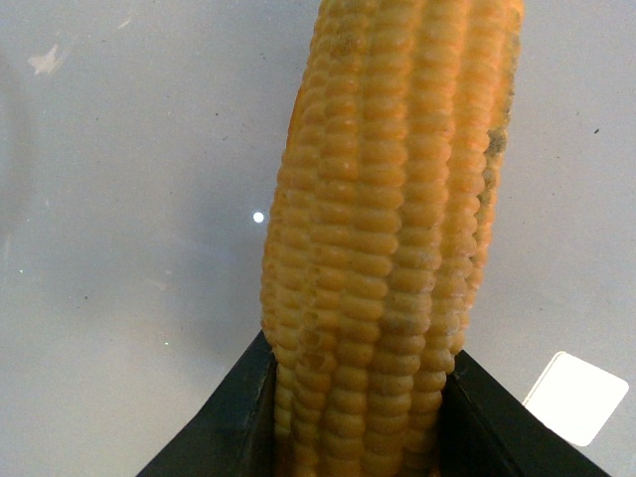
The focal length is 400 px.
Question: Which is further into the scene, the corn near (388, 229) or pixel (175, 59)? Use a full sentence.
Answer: Given the corn near (388, 229) and pixel (175, 59), the farther one from the lens is pixel (175, 59).

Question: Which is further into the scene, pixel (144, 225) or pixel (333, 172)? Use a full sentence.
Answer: Given pixel (144, 225) and pixel (333, 172), the farther one from the lens is pixel (144, 225).

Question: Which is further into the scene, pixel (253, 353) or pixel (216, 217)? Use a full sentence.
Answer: Given pixel (253, 353) and pixel (216, 217), the farther one from the lens is pixel (216, 217).

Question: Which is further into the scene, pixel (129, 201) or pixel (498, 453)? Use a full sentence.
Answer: Given pixel (129, 201) and pixel (498, 453), the farther one from the lens is pixel (129, 201).

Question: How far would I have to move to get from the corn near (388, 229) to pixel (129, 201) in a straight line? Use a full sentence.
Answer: The distance from the corn near (388, 229) to pixel (129, 201) is 3.5 inches.

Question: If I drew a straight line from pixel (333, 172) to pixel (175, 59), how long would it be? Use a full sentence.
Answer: Pixel (333, 172) and pixel (175, 59) are 2.9 inches apart.

